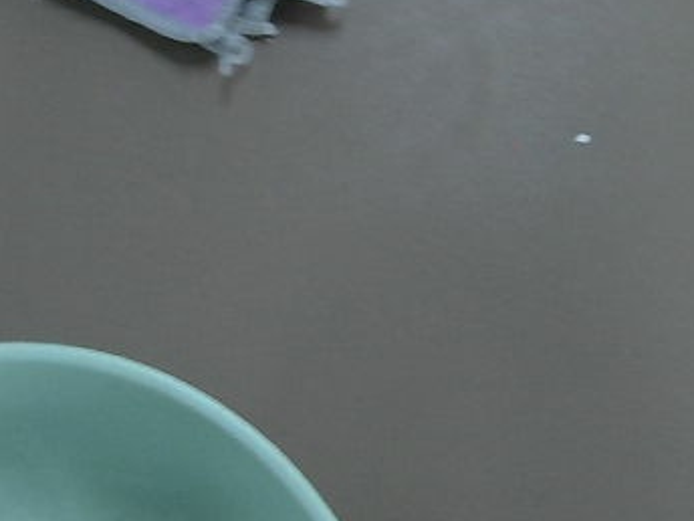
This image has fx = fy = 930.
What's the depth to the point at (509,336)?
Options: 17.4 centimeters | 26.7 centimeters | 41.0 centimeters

26.7 centimeters

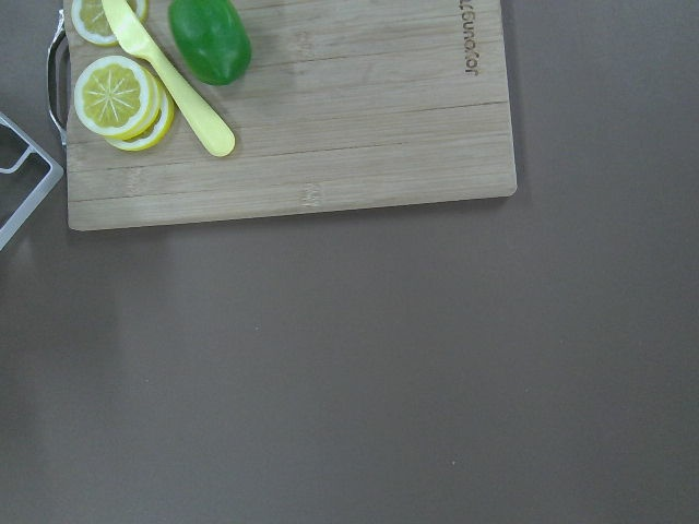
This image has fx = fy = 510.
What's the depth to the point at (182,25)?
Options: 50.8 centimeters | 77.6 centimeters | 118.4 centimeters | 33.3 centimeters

33.3 centimeters

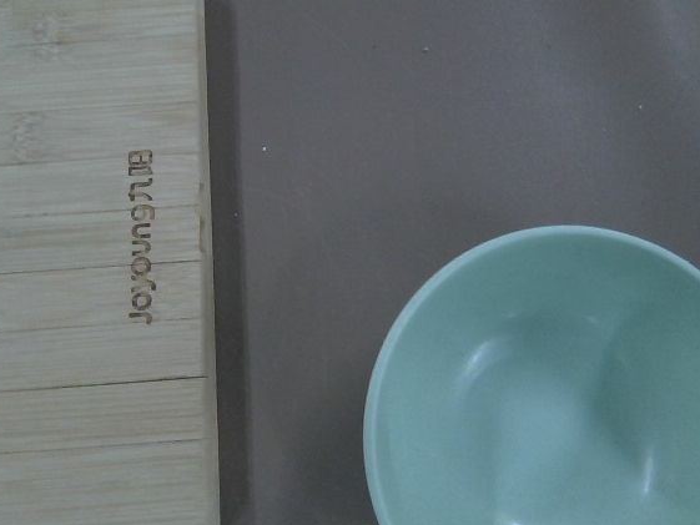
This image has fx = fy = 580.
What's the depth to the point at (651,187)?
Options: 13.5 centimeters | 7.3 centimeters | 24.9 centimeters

24.9 centimeters

